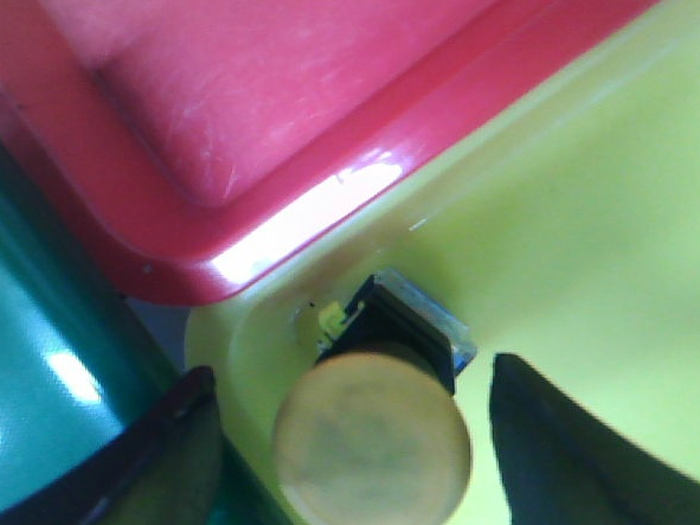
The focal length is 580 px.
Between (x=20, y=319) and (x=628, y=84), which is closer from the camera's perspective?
(x=20, y=319)

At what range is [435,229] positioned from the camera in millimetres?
163

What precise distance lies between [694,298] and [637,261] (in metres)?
0.019

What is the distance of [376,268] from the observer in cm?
16.7

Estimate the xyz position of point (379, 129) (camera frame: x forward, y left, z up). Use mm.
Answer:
(137, -7, 31)

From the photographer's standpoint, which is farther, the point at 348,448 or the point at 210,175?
the point at 210,175

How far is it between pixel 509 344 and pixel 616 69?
0.080 meters

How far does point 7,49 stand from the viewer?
14.3 centimetres

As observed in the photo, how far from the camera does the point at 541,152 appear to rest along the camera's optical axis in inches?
6.15

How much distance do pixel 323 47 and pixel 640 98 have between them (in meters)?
0.086

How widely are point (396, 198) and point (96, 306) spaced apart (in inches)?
2.87

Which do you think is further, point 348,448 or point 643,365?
point 643,365

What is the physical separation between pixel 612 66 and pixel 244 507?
139 mm

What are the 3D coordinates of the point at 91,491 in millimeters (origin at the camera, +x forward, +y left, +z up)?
(74, 32, -29)

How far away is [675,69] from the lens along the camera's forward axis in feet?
0.500

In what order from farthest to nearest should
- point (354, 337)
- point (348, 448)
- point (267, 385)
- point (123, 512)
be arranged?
point (267, 385), point (354, 337), point (348, 448), point (123, 512)

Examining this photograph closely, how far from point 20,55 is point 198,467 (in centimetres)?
11.3

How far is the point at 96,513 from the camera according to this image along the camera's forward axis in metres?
0.069

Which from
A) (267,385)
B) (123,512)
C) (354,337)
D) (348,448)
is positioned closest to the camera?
(123,512)

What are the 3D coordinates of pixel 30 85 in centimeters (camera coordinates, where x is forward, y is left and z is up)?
(14.3, 7.8, 4.3)

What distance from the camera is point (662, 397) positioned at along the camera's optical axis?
0.168m

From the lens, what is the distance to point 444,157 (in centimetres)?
13.8

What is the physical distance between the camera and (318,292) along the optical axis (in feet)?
0.552
